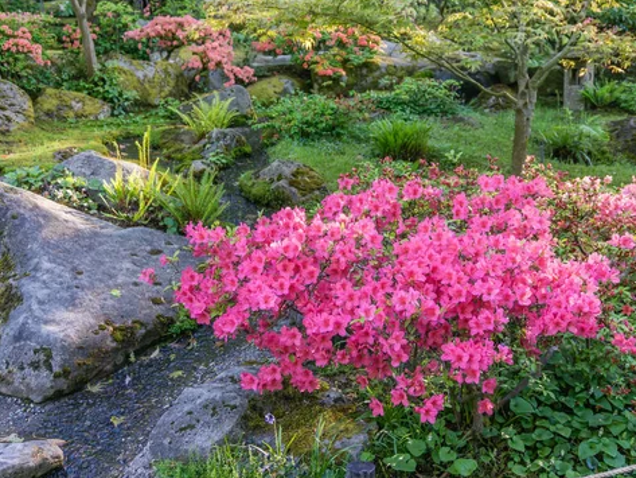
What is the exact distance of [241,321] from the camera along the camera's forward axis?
2608 mm

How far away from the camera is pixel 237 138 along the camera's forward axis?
784 centimetres

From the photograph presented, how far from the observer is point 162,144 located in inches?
318

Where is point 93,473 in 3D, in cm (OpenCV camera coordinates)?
(-108, 112, 304)

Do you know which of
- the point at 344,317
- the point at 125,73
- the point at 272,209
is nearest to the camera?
the point at 344,317

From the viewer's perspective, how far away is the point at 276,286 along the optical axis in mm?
2452

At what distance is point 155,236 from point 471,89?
7.65 meters

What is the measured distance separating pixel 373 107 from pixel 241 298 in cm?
708

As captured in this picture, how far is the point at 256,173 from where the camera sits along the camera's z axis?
6748 mm

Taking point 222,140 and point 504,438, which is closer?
point 504,438

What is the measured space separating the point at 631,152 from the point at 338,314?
6819mm

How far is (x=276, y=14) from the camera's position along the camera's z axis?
5.23 m

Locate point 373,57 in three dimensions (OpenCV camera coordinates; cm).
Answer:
(95, -314, 1076)

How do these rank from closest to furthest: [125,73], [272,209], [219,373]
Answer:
[219,373], [272,209], [125,73]

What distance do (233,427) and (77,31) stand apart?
378 inches

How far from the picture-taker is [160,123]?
362 inches

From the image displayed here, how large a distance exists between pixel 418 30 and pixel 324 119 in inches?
113

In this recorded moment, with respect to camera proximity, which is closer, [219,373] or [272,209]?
[219,373]

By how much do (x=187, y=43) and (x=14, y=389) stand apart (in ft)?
28.5

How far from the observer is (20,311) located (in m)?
3.84

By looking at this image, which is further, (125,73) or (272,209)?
(125,73)

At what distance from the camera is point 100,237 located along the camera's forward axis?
15.2 feet

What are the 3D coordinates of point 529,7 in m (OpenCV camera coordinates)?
(1.64, -1.80, 4.80)
